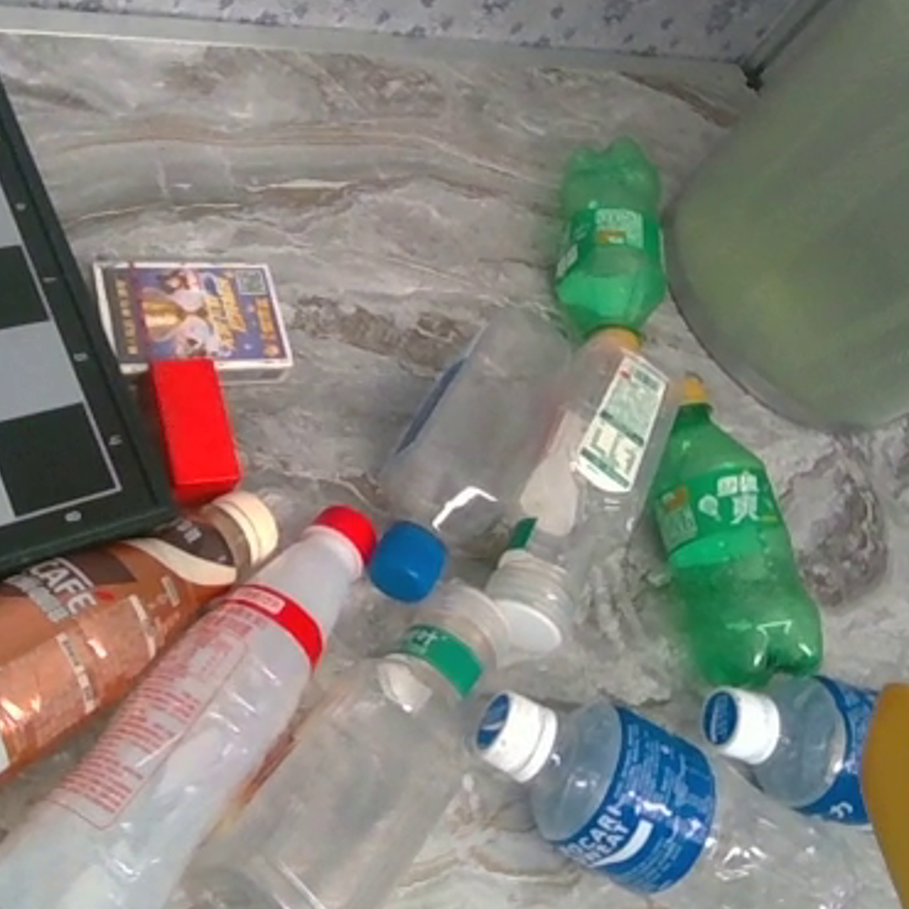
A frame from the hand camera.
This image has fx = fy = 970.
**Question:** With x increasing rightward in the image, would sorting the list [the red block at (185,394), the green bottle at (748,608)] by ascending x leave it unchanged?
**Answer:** Yes.

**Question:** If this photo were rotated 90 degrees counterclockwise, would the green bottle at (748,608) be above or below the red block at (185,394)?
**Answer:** Above.

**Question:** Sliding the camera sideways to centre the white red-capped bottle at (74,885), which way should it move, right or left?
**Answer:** Left.

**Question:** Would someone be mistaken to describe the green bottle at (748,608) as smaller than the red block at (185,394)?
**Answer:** Yes.

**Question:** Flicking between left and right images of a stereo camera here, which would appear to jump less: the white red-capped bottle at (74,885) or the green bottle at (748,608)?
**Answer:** The green bottle.

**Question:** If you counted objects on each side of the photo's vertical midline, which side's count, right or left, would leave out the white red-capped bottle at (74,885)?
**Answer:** Right.

